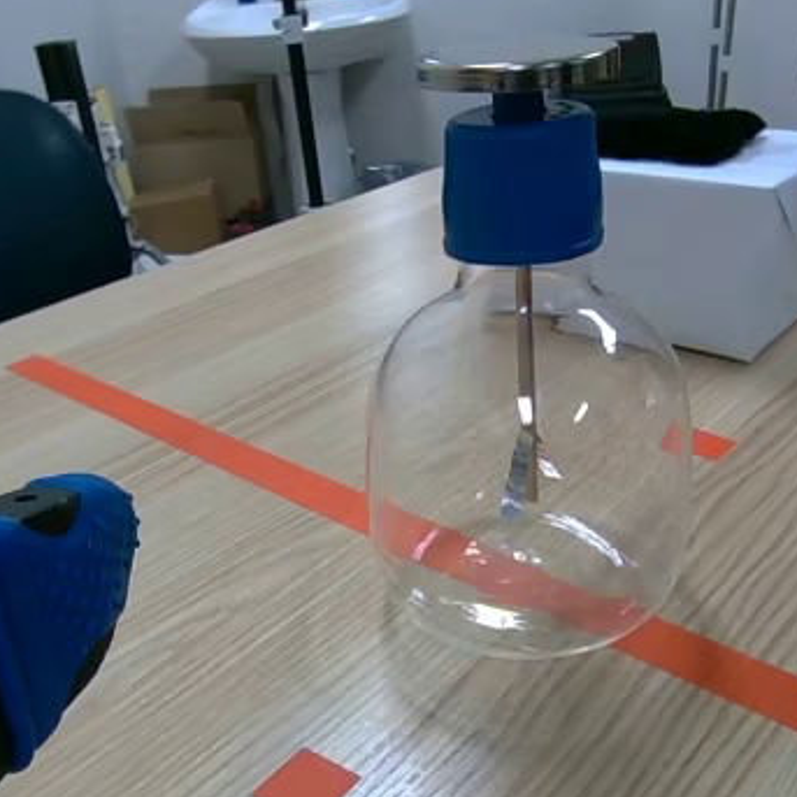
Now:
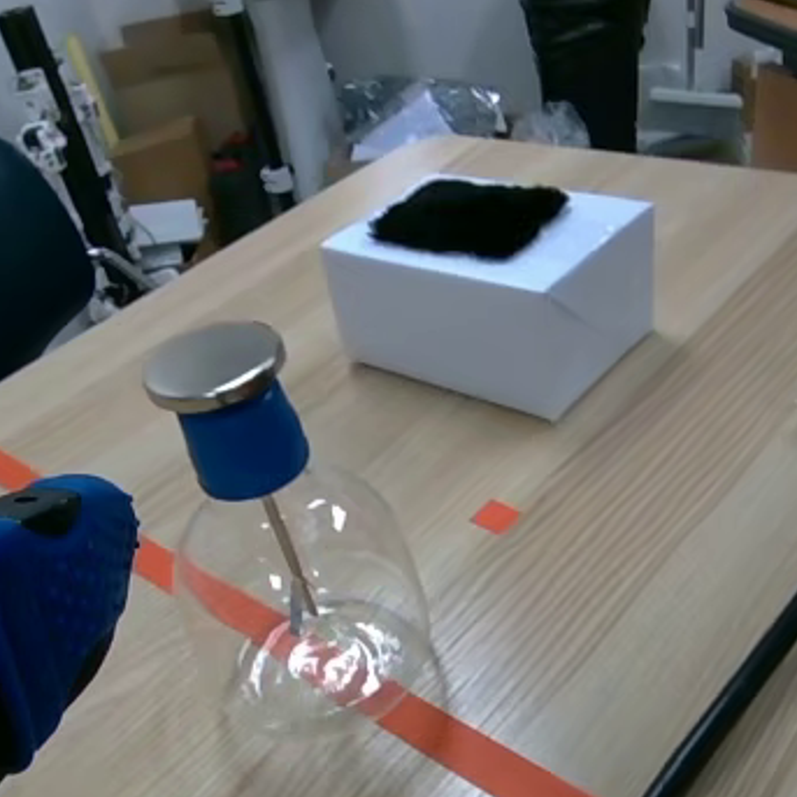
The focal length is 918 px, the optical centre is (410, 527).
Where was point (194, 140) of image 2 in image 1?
[211, 201]
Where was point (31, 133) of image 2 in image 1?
hidden
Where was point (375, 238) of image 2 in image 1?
hidden
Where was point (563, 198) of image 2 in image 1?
[761, 124]
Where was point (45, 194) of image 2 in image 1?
[97, 174]
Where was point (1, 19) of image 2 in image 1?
[41, 48]
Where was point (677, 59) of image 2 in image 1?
hidden
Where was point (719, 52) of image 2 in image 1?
hidden
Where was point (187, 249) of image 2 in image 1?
hidden
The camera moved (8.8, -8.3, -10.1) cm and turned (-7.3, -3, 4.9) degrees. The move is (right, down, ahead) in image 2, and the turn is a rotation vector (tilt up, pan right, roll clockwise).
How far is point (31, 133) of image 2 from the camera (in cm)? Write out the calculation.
In image 1: hidden, so can't triangulate
Depth ≈ 177.5 cm
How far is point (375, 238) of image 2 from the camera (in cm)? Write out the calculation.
In image 1: hidden, so can't triangulate
Depth ≈ 51.4 cm
